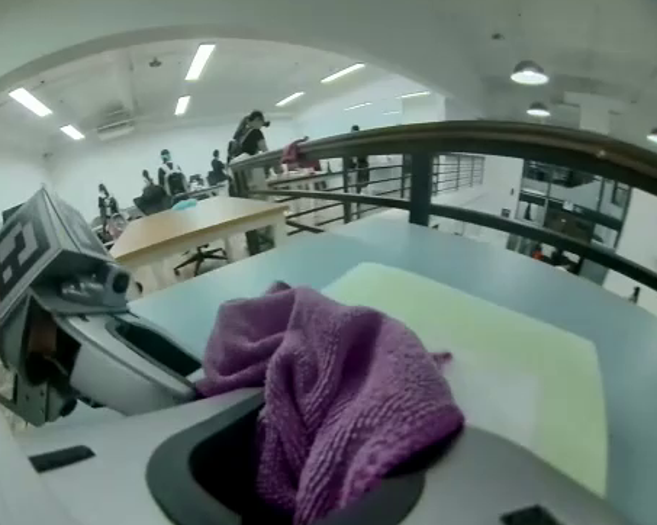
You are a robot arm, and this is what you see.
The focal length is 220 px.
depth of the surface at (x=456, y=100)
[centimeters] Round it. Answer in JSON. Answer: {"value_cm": 400}
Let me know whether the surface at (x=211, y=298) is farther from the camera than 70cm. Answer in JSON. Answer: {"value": false}
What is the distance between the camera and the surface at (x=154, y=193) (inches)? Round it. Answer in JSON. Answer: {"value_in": 71}
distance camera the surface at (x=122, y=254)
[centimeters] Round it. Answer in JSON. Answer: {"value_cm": 57}
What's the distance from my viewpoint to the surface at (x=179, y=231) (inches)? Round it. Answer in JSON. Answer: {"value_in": 30}
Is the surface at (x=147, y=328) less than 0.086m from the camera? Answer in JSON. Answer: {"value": false}
